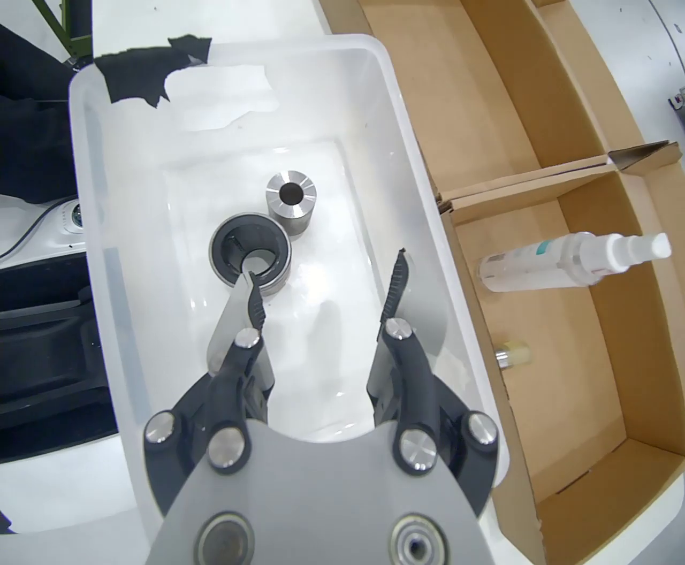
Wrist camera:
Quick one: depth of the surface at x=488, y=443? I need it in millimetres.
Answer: 63
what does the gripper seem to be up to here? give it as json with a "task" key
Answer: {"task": "reaching into a plastic bin, apparently to pick up a cylindrical part"}
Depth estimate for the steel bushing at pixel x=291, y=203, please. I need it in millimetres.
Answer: 196
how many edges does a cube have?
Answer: a cube has 12 edges.
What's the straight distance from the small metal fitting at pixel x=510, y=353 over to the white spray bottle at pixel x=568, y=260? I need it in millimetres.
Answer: 109
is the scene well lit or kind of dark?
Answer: it's brightly lit, with the white surfaces looking almost washed out in places.
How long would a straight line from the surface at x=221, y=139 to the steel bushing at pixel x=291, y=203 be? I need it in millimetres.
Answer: 94
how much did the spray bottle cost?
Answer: there's no way to tell the bottle's price from this photo.
